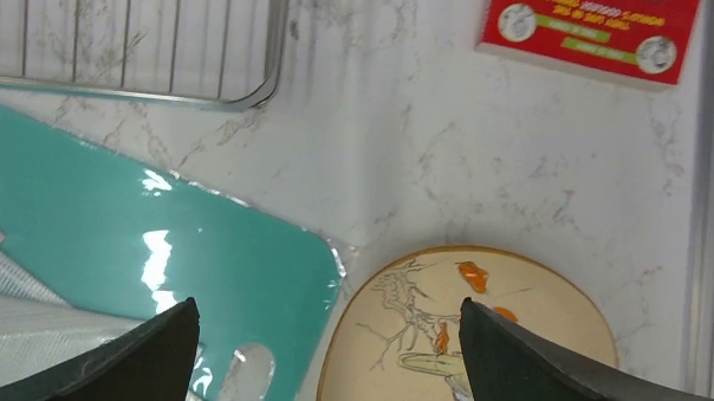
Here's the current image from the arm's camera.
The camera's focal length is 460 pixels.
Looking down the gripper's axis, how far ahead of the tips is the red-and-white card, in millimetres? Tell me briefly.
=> 220 millimeters more.
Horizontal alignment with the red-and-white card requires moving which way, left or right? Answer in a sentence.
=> That's right.
